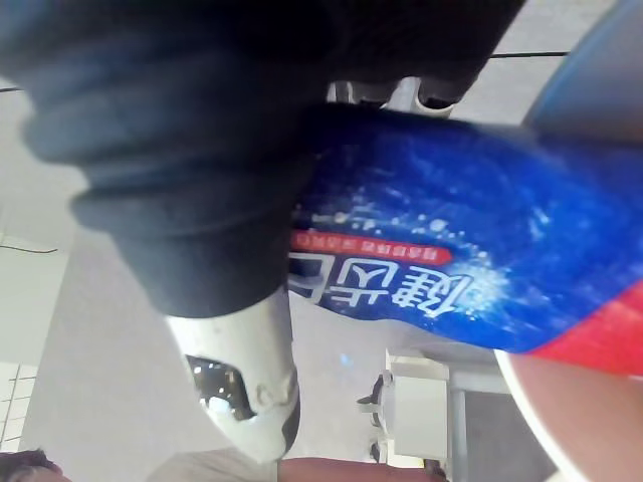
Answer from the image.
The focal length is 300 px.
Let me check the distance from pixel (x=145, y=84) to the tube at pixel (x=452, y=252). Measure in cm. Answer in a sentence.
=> The distance from pixel (x=145, y=84) to the tube at pixel (x=452, y=252) is 7.3 centimeters.
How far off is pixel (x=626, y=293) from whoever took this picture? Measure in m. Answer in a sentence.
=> In camera coordinates, pixel (x=626, y=293) has a depth of 0.073 meters.
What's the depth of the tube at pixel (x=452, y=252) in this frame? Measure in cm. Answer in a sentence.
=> The distance from the camera to the tube at pixel (x=452, y=252) is 7.8 centimeters.
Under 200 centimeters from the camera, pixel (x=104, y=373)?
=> Yes.
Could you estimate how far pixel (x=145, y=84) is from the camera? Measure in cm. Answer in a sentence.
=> Pixel (x=145, y=84) appears at a camera distance of 4.1 centimeters.
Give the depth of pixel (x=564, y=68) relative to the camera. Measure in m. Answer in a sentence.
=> Pixel (x=564, y=68) lies at roughly 0.083 meters from the camera.
